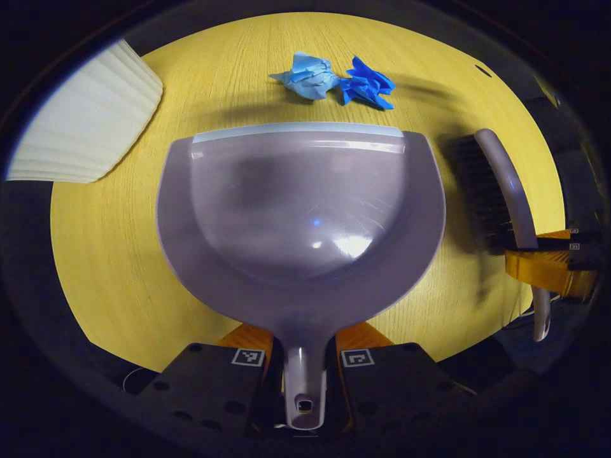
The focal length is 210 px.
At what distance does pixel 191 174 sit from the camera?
14.6cm

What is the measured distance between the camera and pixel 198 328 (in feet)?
0.580

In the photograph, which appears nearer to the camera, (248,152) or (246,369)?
(246,369)

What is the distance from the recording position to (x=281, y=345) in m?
0.097

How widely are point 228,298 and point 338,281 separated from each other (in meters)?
0.079

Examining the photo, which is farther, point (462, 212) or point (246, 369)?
point (462, 212)

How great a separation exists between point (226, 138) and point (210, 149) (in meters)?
0.017

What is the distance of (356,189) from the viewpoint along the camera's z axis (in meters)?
0.154

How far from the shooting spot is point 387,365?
0.060m

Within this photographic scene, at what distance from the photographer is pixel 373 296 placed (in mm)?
121

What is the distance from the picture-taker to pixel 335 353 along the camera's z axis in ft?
0.263

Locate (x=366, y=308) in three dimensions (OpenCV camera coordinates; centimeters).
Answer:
(3.8, 5.6, 11.4)

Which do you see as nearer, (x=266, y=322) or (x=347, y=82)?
(x=266, y=322)

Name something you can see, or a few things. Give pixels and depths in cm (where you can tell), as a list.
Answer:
- white ribbed garbage bin [88,121]
- grey dustpan [304,203]: 15.5 cm
- broom [502,191]
- yellow desktop [107,267]

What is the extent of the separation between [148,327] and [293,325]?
0.717 ft

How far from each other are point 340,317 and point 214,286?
0.085m

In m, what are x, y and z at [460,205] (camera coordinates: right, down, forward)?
(0.190, -0.033, 0.195)

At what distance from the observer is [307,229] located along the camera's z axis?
0.155 meters
